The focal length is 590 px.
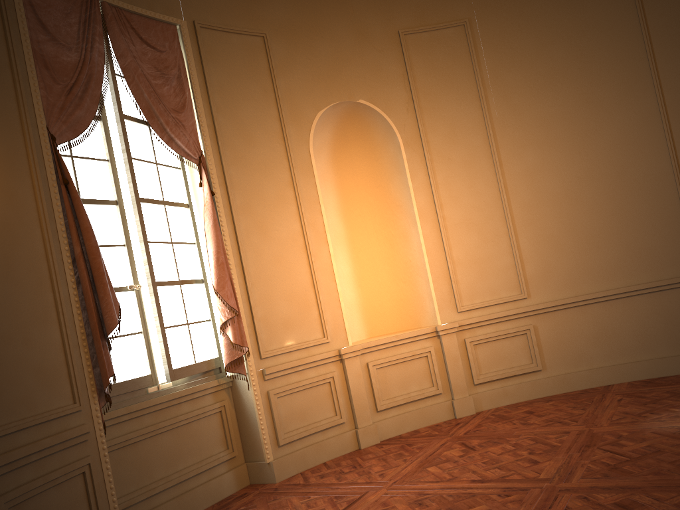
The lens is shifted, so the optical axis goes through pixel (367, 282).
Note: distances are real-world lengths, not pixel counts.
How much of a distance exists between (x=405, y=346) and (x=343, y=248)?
1.16m

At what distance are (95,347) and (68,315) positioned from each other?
0.81 feet

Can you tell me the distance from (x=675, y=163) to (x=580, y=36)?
1.52 meters

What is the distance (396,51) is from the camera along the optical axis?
18.9ft

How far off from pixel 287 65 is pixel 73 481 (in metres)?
3.82

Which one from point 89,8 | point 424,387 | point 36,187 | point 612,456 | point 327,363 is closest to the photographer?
point 36,187

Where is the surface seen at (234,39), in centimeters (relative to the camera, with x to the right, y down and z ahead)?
(-114, -209, 506)

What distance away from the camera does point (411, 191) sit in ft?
18.6

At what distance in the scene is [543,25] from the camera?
575 cm

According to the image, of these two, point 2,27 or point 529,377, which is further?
point 529,377

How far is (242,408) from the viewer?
4753 mm

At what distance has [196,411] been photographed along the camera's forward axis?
441cm

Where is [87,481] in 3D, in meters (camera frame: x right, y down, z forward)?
(-1.57, 1.12, 3.30)

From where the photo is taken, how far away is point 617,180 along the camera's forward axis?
5597mm

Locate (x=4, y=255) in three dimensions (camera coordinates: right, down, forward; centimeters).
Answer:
(-191, -14, 309)

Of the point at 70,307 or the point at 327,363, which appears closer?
the point at 70,307

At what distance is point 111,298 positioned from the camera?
3.57 metres

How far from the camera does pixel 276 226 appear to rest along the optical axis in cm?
504

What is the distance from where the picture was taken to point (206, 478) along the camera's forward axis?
441 centimetres

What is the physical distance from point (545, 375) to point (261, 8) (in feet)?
14.2

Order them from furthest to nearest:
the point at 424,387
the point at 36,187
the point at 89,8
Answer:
1. the point at 424,387
2. the point at 89,8
3. the point at 36,187

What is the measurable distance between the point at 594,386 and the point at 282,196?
344 centimetres

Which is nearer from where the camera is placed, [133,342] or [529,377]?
[133,342]
